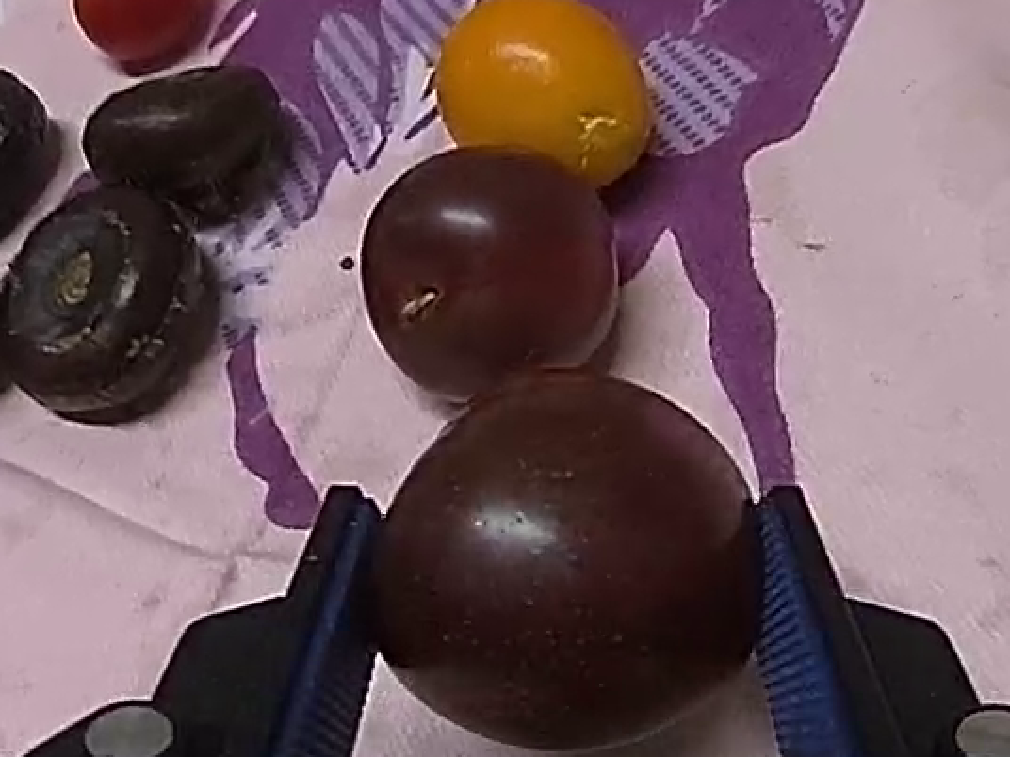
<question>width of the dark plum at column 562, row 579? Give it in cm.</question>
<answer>~4 centimetres</answer>
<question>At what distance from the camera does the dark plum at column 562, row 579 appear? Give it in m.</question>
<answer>~0.10 metres</answer>
